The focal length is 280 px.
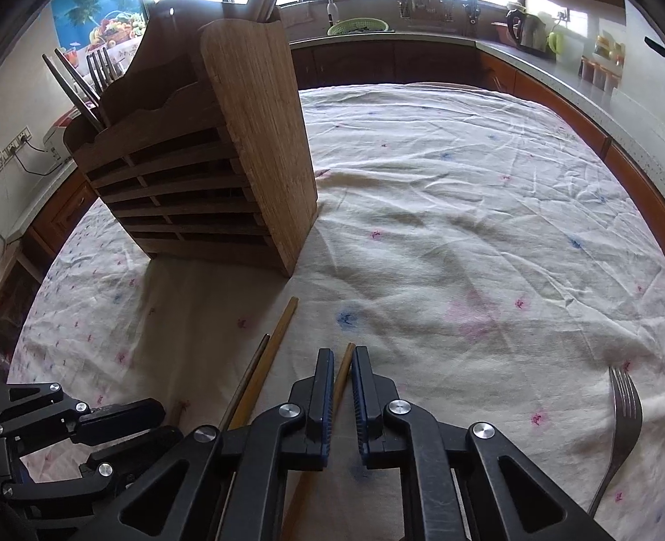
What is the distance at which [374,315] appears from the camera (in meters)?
0.137

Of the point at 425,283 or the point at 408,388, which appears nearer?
the point at 408,388

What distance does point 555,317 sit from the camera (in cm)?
11.4

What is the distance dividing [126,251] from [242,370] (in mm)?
190

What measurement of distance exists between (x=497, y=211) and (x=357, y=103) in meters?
0.255

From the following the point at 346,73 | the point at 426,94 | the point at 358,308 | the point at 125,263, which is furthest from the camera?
the point at 346,73

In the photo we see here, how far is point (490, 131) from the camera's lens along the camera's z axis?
0.243 meters

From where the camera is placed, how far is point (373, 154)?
0.754 ft

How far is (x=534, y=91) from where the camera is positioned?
0.431 meters

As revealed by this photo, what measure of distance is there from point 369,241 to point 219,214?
0.089m

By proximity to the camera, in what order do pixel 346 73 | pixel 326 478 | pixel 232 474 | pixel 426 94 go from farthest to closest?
pixel 346 73, pixel 426 94, pixel 326 478, pixel 232 474

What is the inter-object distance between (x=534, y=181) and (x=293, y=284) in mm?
218

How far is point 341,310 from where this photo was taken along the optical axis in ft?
0.465

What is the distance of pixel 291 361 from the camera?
128 mm

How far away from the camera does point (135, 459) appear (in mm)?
76

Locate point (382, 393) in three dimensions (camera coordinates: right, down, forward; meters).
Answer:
(0.017, 0.042, 0.088)

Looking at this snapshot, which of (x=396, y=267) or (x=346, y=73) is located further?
(x=346, y=73)

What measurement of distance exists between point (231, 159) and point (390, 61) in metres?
1.221

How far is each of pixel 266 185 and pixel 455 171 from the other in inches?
6.27

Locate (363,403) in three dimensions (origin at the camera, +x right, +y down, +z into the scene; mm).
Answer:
(10, 43, 81)

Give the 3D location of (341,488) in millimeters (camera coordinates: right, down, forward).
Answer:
(3, 90, 88)

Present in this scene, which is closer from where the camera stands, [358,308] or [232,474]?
[232,474]

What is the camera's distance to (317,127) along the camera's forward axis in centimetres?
28.5
